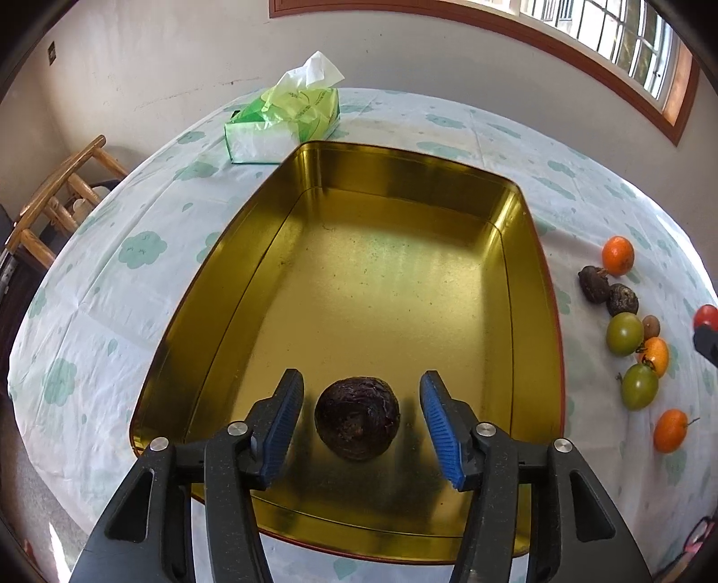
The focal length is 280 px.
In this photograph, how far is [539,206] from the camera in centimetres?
24.5

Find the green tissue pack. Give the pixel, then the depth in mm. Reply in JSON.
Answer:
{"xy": [287, 126], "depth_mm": 223}

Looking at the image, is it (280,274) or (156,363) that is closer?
(156,363)

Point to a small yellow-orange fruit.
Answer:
(655, 355)

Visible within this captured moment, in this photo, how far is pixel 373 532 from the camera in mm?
100

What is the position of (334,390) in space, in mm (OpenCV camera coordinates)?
(-11, 38, 117)

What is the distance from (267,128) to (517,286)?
26.5 centimetres

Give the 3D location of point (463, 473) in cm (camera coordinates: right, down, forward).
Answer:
(2.9, 4.8, 6.3)

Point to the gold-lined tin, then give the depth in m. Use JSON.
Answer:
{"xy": [534, 251], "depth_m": 0.148}

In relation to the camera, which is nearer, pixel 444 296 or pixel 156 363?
pixel 156 363

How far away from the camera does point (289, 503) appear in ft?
0.351

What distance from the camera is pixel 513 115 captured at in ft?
2.066

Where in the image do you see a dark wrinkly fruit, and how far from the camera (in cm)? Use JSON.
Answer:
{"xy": [357, 419], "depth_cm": 10.9}

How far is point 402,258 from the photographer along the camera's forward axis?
0.190 metres

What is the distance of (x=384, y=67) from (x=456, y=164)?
765 millimetres

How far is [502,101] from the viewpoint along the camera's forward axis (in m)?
0.604

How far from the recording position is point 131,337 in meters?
0.149

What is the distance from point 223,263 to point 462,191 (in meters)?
0.184

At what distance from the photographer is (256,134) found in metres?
0.231

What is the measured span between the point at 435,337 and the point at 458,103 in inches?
20.28

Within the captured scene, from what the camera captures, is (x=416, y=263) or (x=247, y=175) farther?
(x=247, y=175)
